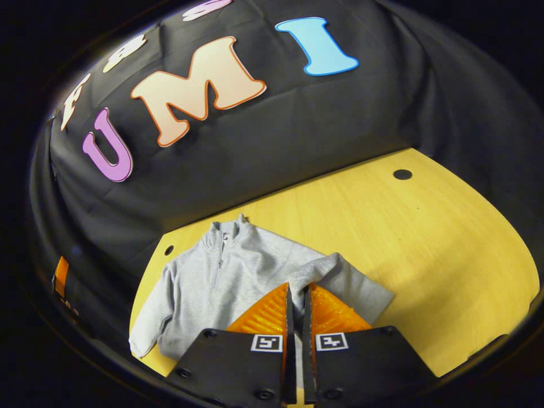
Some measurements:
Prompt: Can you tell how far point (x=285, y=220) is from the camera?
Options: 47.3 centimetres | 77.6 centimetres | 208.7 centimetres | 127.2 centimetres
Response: 47.3 centimetres

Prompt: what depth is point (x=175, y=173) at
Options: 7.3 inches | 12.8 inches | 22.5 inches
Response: 22.5 inches

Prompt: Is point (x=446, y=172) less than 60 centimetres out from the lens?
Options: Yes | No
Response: Yes

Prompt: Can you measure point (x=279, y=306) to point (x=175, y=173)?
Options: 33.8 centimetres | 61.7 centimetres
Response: 61.7 centimetres

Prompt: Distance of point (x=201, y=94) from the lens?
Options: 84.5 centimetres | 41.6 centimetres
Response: 41.6 centimetres

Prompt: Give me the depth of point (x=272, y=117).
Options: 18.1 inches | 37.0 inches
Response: 18.1 inches

